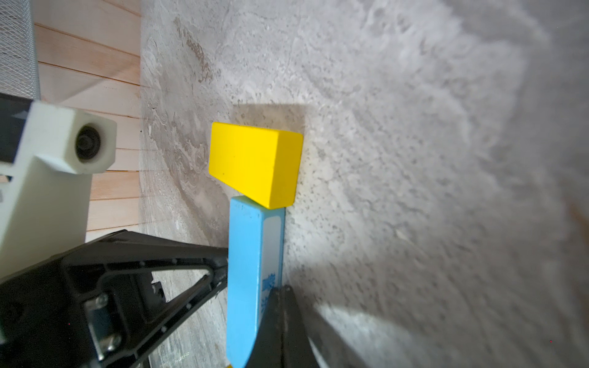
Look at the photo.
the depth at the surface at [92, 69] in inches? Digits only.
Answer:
15.2
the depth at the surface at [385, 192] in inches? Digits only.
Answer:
2.5
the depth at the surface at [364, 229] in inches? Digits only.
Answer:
2.7
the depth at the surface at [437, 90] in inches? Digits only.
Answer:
2.1
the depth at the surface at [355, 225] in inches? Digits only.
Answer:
2.8
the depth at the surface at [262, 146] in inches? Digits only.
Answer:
3.2
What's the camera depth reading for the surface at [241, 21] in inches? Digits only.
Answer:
4.7
